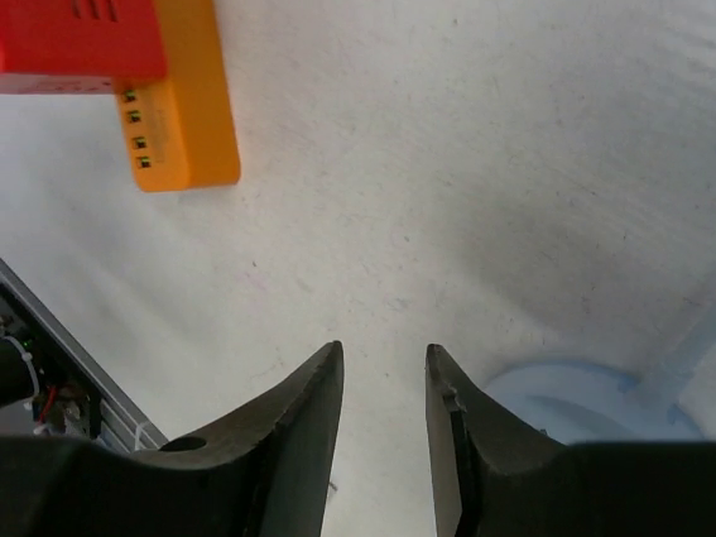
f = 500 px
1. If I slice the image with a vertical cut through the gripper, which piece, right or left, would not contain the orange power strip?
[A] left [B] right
B
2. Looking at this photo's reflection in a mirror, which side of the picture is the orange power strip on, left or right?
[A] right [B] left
A
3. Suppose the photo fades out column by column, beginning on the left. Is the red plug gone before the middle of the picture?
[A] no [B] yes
B
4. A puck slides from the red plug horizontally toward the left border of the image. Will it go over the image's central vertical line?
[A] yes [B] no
B
